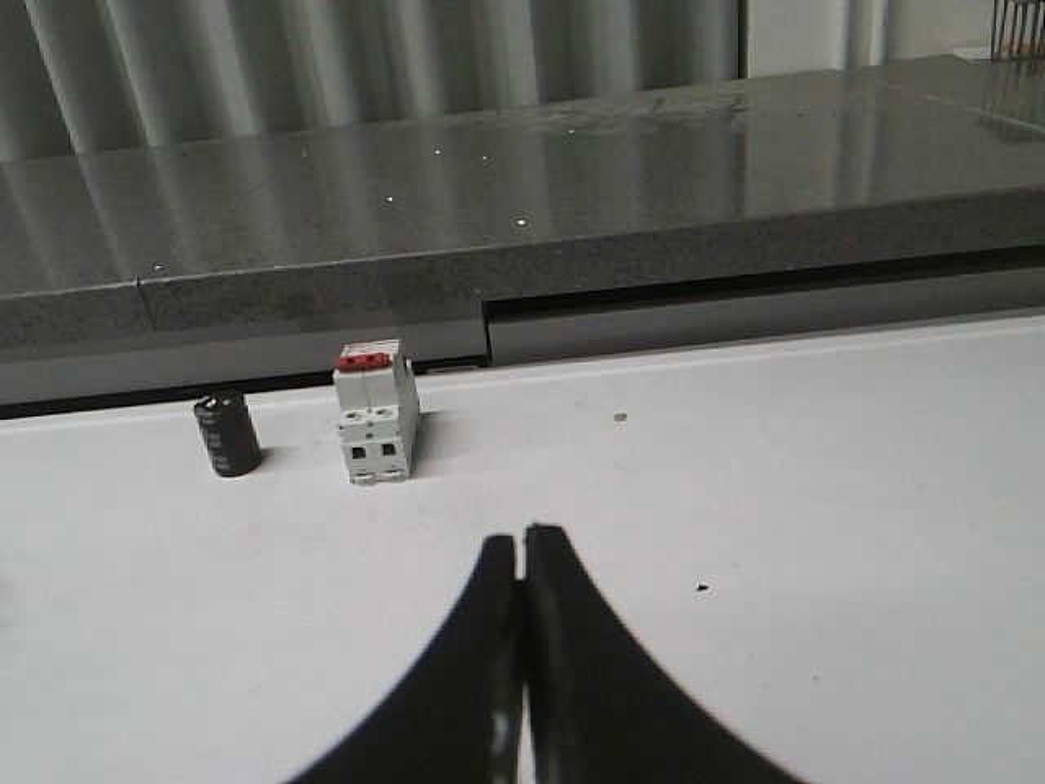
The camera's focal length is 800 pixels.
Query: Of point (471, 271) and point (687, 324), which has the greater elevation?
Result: point (471, 271)
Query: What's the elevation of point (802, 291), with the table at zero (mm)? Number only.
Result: 33
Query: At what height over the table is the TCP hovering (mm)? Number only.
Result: 183
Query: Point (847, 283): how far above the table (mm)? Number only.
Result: 34
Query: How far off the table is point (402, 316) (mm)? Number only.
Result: 47
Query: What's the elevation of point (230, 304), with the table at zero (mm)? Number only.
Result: 76
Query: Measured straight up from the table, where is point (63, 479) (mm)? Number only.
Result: 0
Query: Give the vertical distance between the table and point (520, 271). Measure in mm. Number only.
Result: 77
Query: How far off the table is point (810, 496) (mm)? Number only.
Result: 0
